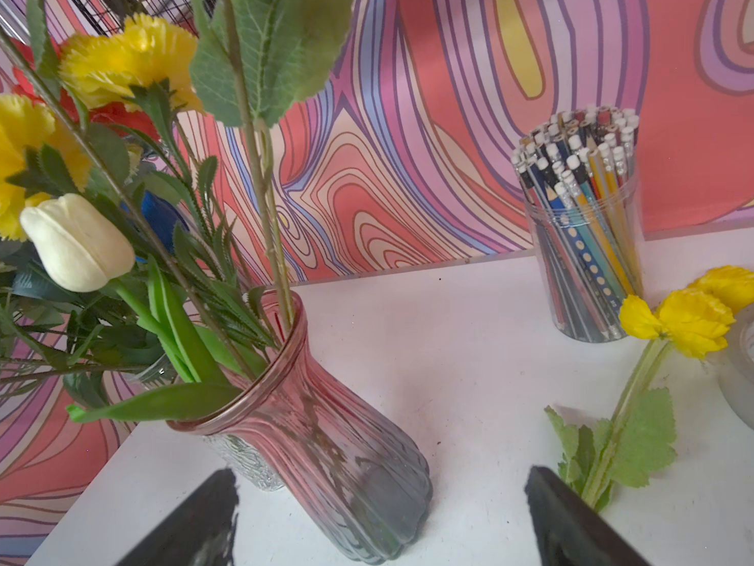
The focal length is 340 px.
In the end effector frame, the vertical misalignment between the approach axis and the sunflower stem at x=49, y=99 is 9 centimeters up.
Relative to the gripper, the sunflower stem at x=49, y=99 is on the left.
